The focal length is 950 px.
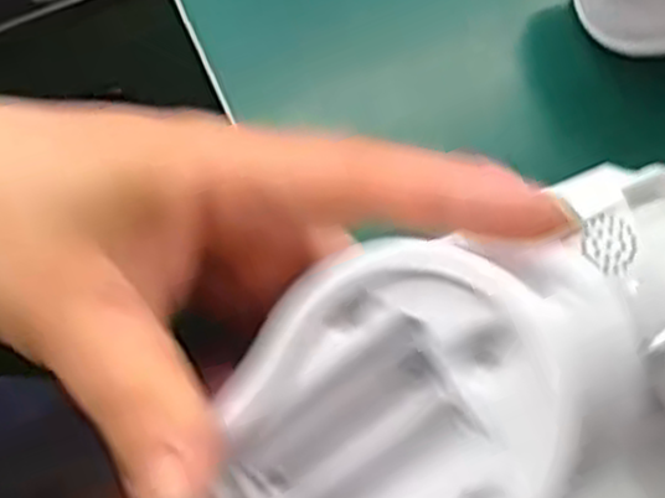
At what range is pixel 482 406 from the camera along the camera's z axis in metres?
0.183

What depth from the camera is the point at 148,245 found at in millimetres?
221

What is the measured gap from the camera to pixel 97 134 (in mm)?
229

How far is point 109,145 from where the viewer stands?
225 millimetres

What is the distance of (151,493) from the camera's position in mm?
190

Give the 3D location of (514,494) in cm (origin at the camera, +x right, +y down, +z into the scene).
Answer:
(3.4, 4.6, 17.5)

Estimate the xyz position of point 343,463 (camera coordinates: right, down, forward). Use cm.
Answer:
(0.2, 4.6, 20.5)

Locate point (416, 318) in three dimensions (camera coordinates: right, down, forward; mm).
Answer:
(16, 14, 186)

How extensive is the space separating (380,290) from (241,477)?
56mm

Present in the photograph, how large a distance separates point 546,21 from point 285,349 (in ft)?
0.785

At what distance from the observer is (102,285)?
0.211 metres

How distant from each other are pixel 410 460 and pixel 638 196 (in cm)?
20.3

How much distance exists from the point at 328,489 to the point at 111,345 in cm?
5.5

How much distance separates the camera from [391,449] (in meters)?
0.200

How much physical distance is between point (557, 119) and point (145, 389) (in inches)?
10.47

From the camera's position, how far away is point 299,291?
19.4 cm

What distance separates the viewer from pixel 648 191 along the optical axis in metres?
0.360
